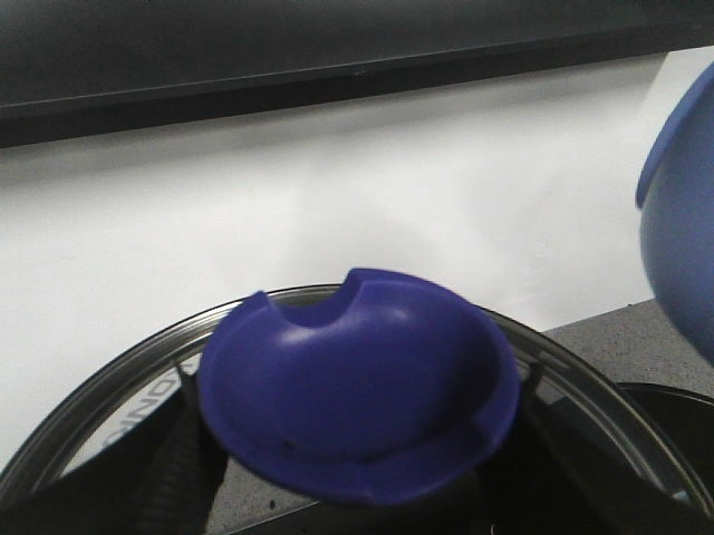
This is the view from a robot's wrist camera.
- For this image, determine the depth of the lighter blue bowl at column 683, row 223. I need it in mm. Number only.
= 220
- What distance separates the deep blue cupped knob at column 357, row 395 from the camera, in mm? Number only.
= 103
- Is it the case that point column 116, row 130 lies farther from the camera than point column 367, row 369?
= Yes.
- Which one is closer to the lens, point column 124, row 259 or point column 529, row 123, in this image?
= point column 124, row 259
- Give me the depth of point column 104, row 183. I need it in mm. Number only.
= 350
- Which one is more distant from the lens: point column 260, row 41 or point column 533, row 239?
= point column 533, row 239
